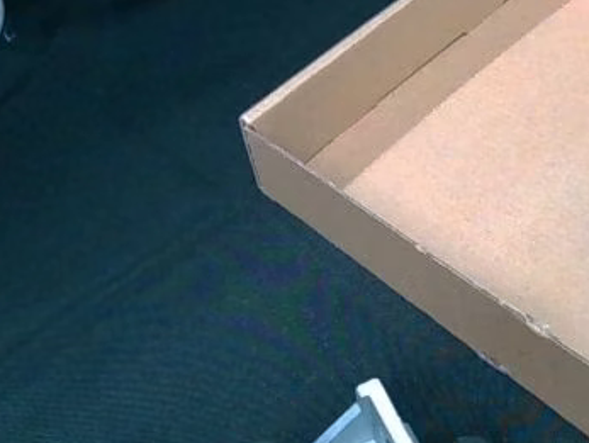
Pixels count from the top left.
distance from the spot at (562,17) to the box at (488,326) is roughly 18.9 centimeters
The photo places the box at (488,326) at a depth of 20.5 centimeters.
The photo places the spot at (562,17) at a depth of 32.2 centimeters.
The vector from the spot at (19,238) to the spot at (78,381) has a length of 7.5 centimeters.
A straight line from the spot at (214,411) to the spot at (33,228) would be 11.7 centimeters long.
